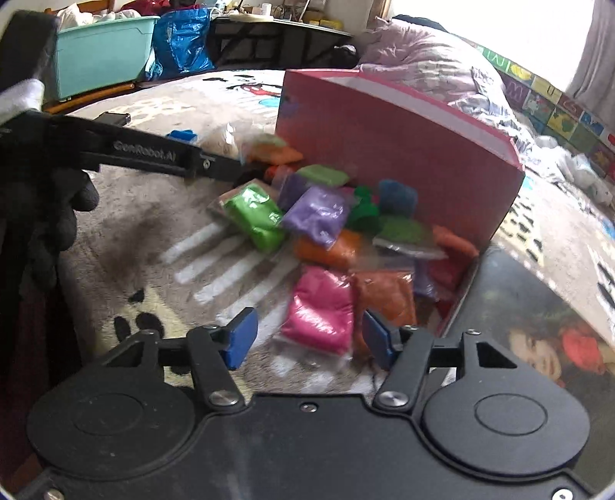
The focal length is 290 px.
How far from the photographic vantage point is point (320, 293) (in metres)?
0.183

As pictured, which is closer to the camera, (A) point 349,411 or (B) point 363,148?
(A) point 349,411

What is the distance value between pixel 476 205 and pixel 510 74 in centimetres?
156.4

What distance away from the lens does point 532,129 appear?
1.092 metres

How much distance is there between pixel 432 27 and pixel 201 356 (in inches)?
64.44

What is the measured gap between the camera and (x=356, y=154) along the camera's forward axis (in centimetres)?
27.7

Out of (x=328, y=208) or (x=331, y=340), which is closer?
(x=331, y=340)

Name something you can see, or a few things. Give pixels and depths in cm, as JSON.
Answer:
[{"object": "orange bag", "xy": [384, 296], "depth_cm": 18.1}, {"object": "red box", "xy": [388, 146], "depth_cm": 25.3}, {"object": "bright green bag", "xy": [256, 215], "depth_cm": 21.2}, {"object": "pink bag", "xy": [321, 308], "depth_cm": 17.7}, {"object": "dark glossy lid", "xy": [531, 327], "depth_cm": 16.7}, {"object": "teal bin", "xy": [100, 58], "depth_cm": 67.5}]

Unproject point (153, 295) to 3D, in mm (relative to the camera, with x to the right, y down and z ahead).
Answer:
(-105, 31, 171)

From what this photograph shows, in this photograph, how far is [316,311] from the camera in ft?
0.574

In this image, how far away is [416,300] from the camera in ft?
0.665

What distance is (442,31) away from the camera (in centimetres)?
101.5

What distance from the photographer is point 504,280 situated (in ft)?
0.653

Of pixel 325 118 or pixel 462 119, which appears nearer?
pixel 325 118

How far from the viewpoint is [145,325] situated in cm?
15.6

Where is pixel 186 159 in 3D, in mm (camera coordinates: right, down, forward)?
(-62, -45, 130)

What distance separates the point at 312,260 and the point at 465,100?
110.1 cm

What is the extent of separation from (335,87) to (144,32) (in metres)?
1.089
